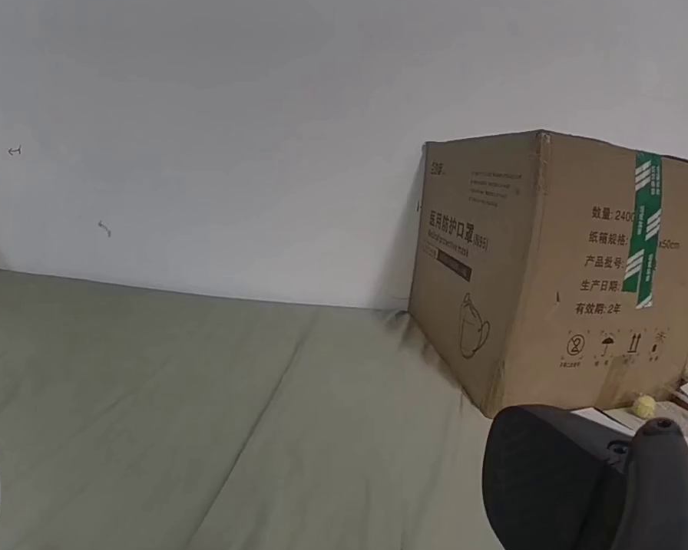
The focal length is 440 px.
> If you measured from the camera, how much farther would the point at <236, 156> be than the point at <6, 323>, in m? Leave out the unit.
0.388
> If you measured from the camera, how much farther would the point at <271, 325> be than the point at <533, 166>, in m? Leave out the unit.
0.383
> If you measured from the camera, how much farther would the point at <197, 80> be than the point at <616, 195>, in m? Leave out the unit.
0.392
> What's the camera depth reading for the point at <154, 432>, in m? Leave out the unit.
0.557
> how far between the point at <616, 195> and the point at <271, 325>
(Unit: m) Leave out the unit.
0.793
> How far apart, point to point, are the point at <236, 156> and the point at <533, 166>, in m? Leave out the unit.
0.787
